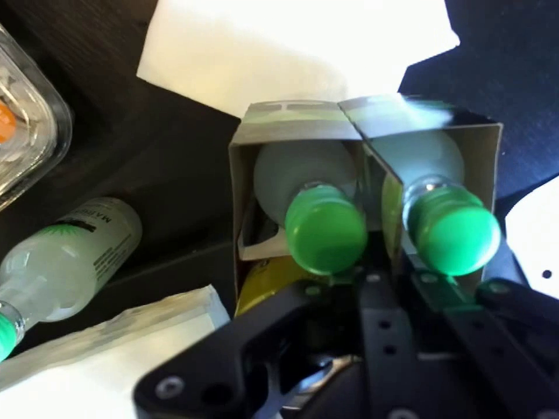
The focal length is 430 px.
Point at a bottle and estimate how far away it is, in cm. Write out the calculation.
Location: (62, 263)
Endpoints: (7, 254), (53, 321)
Size in the image = √((53 - 7)² + (321 - 254)²) = 81 px
Real size ≈ 4.3 cm
Distance from the camera = focal length × real size / size in the image = 430 × 4.3 / 81 = 22.8 cm
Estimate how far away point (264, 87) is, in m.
0.30
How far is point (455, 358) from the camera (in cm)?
9.5
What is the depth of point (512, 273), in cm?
35.4
